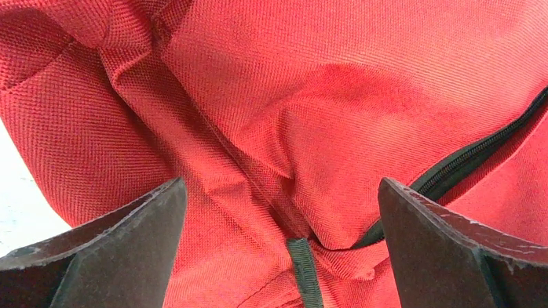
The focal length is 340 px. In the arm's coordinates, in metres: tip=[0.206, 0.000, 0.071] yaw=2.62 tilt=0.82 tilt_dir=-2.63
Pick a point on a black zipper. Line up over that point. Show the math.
Black zipper: at (490, 144)
Spot straight below the gripper: (264, 177)
Offset right in the picture ≈ 0.135 m
Offset up in the picture ≈ 0.007 m
Picture right, in the arm's axes = (cos(yaw), sin(yaw)) = (cos(2.62), sin(2.62)) = (-0.867, 0.498)
Picture up, in the arm's axes = (-sin(yaw), cos(yaw)) = (-0.498, -0.867)
Move = offset right · picture right + offset up · picture up = 0.135 · (-0.867, 0.498) + 0.007 · (-0.498, -0.867) = (-0.121, 0.061) m
Target = tip + move = (0.206, 0.000) + (-0.121, 0.061) = (0.085, 0.061) m
Distance to move = √((-0.121)² + 0.061²) = 0.136 m
Lined up before the move (within 0.02 m)? 0.136 ≥ 0.02, so no
